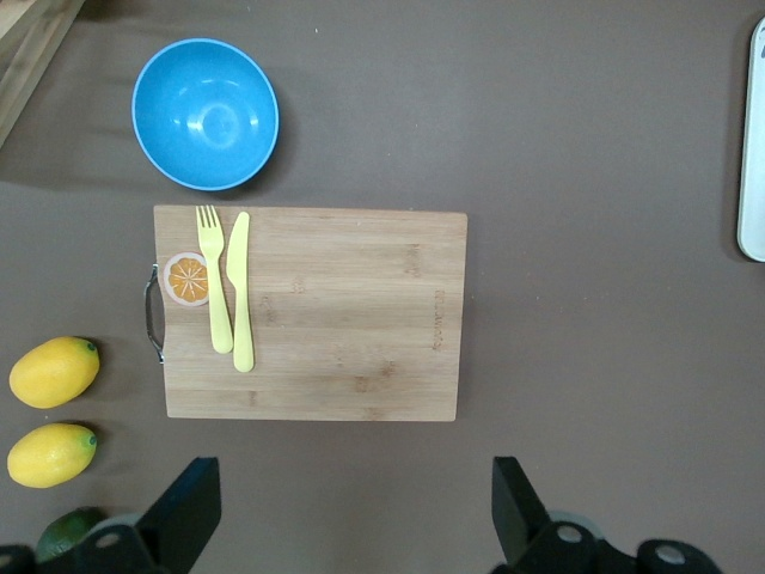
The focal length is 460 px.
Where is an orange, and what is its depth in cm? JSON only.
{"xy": [184, 269], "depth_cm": 48.7}
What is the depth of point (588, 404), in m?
0.549
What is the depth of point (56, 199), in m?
0.484
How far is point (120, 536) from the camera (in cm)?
10.5
